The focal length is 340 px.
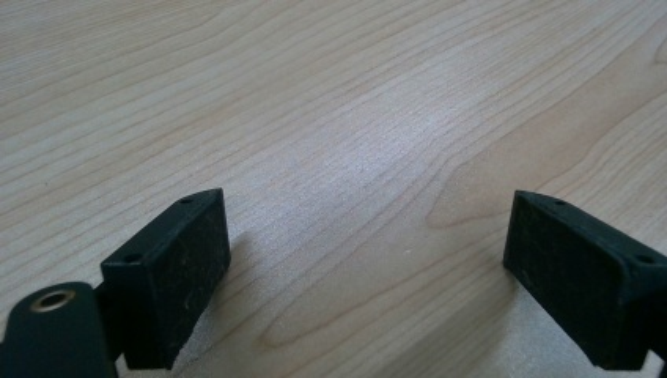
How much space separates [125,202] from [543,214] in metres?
0.12

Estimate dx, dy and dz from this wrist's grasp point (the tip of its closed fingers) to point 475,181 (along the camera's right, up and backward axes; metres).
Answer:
(0.039, 0.010, -0.002)

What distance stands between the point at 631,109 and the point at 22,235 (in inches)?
8.58

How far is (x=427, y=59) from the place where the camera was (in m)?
0.14

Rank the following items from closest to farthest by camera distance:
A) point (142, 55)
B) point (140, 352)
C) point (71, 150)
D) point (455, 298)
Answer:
point (140, 352) → point (455, 298) → point (71, 150) → point (142, 55)

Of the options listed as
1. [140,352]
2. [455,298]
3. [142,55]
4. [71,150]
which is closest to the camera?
[140,352]

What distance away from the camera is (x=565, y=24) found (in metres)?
0.15

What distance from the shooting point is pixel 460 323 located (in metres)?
0.10

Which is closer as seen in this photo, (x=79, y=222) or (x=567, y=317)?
(x=567, y=317)

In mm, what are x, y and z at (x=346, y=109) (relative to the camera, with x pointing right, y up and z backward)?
(5, 30, -129)

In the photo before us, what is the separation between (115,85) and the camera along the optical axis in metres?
0.13

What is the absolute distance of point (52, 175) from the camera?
4.51 inches

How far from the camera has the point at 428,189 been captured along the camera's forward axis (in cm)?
11.4

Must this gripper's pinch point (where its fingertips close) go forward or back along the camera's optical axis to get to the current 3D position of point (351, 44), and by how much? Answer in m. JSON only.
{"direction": "forward", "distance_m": 0.032}

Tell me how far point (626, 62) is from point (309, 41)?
13.4cm

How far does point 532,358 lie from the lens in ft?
0.30

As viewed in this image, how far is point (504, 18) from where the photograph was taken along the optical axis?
0.510ft

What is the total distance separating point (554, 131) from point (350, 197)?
0.08 meters

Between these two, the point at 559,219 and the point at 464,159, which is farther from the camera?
the point at 464,159

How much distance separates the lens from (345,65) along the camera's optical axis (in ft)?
0.46

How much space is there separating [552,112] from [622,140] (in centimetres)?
2.5

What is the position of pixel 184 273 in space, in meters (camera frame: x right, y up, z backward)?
(-0.031, -0.017, -0.070)

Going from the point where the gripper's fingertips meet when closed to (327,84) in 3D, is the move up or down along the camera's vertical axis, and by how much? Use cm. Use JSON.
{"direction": "up", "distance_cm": 4.9}

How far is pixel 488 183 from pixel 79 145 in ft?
0.47

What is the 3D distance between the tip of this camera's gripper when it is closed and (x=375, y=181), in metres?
0.01

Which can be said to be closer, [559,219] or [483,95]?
[559,219]

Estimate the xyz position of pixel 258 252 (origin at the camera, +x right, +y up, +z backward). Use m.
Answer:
(-0.023, -0.019, -0.104)
